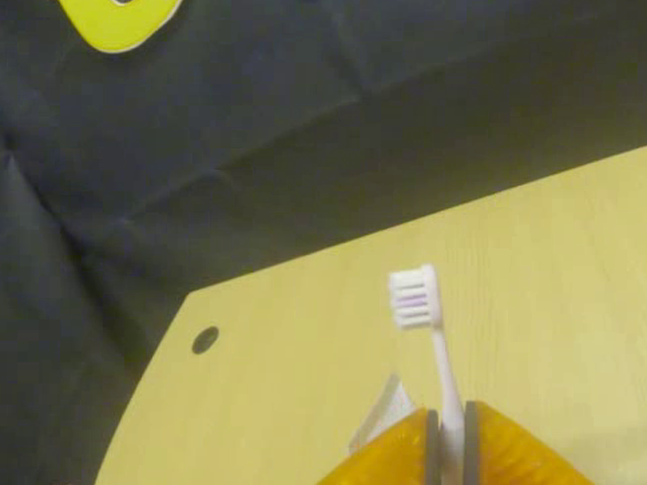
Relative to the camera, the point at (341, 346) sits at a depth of 45.7 centimeters.
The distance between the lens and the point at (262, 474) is 36.0 centimeters.
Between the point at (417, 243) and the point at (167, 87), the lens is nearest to the point at (417, 243).
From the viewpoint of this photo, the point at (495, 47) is 41.9 centimeters away.
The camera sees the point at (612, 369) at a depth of 23.7 centimeters.
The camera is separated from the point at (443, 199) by 58.0 centimeters.
